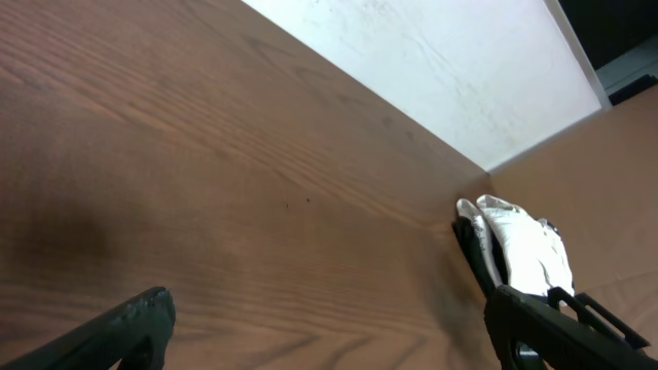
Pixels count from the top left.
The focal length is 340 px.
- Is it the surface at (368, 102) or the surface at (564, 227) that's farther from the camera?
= surface at (564, 227)
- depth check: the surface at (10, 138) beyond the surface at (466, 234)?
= no
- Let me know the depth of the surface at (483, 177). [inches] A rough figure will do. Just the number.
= 41
